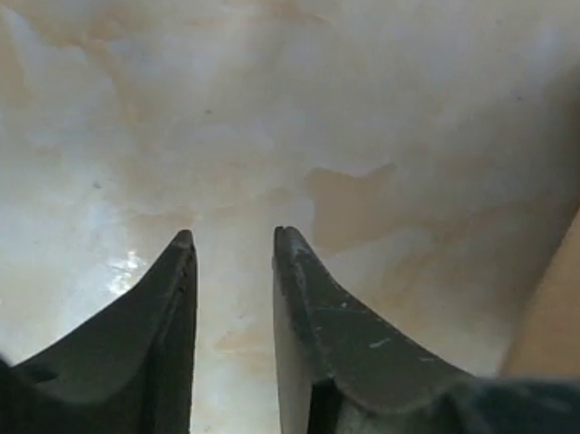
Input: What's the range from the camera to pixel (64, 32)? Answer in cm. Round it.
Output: The range from the camera to pixel (64, 32) is 15 centimetres.
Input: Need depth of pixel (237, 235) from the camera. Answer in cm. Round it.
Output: In this image, the depth of pixel (237, 235) is roughly 19 centimetres.
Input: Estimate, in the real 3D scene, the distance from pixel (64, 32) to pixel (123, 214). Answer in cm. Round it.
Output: From pixel (64, 32) to pixel (123, 214) it is 5 centimetres.
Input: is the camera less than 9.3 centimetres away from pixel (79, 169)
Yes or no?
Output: No.
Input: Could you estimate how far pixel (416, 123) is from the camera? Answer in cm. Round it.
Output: The depth of pixel (416, 123) is 21 centimetres.
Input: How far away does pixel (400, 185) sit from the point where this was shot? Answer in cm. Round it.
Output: The camera sees pixel (400, 185) at a depth of 21 centimetres.
